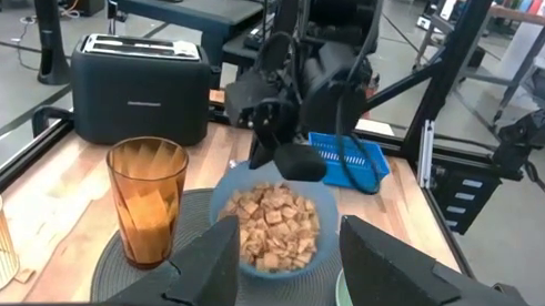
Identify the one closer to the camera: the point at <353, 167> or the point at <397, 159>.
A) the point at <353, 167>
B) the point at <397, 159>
A)
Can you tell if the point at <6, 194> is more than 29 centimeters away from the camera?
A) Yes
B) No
A)
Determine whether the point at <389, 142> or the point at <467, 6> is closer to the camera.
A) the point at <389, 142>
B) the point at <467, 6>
B)
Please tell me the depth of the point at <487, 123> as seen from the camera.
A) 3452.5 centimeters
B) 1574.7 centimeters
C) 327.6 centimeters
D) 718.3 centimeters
C)
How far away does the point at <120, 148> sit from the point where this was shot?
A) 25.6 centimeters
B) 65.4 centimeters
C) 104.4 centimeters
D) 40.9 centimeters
D)
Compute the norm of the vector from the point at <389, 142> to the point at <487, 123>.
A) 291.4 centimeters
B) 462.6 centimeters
A)
